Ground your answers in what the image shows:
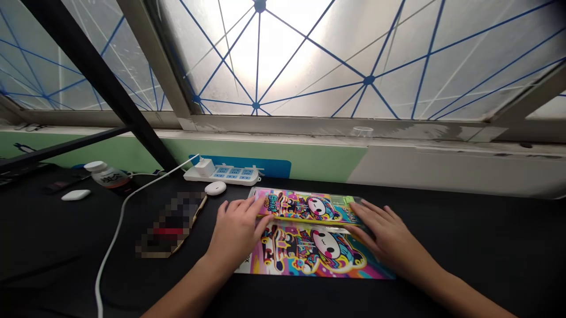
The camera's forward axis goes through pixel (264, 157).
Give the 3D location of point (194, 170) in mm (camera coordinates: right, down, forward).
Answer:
(-224, 56, 447)

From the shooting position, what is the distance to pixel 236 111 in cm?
40.9

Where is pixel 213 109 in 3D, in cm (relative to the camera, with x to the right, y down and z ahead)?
(-15.0, -19.1, 41.0)

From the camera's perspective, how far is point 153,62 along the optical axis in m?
0.327

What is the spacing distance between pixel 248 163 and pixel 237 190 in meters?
0.116

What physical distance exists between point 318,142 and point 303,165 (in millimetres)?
108

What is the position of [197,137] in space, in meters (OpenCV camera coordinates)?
(-0.203, -0.083, 0.419)

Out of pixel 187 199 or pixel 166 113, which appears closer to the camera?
pixel 187 199

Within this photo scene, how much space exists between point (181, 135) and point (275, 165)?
12.63 inches

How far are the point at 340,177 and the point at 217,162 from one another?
0.421 m

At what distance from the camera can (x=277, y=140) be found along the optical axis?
0.391 metres

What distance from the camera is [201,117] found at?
439 millimetres

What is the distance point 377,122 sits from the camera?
380mm

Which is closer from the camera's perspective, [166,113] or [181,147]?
[181,147]

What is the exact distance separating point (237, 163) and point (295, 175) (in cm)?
20.2

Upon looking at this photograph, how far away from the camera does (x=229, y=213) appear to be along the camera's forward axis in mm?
261

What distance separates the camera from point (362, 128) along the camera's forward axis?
35.7cm

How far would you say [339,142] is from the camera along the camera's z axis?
1.197ft

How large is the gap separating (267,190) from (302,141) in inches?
7.68

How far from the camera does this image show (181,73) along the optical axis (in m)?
0.352
